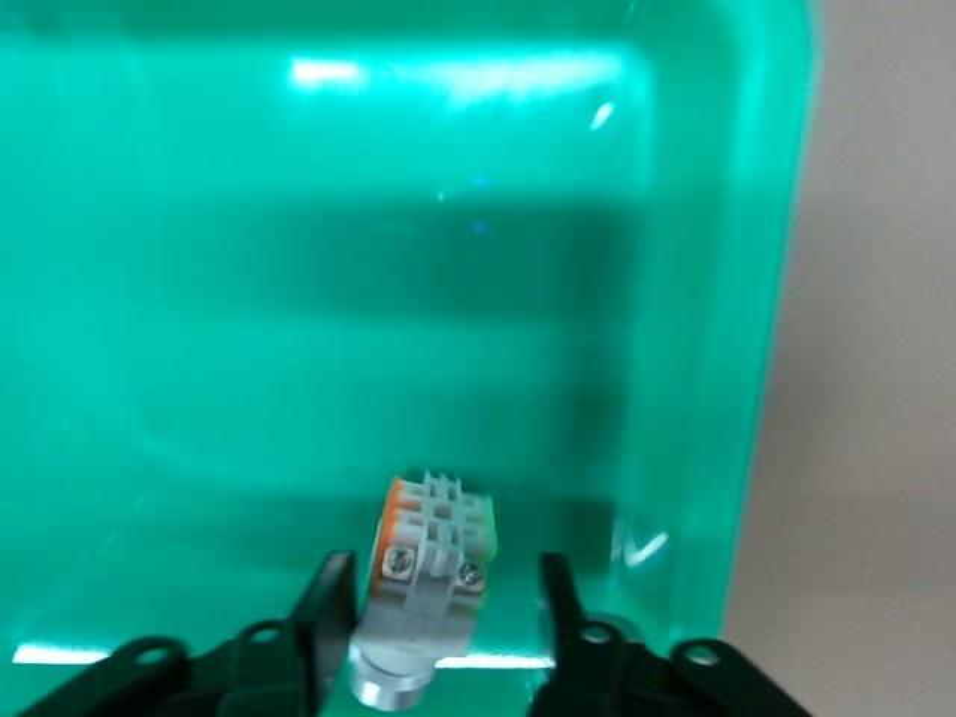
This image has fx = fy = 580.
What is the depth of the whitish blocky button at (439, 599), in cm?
14.8
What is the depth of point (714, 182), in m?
0.139
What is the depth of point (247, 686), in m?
0.093
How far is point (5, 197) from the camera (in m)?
0.152
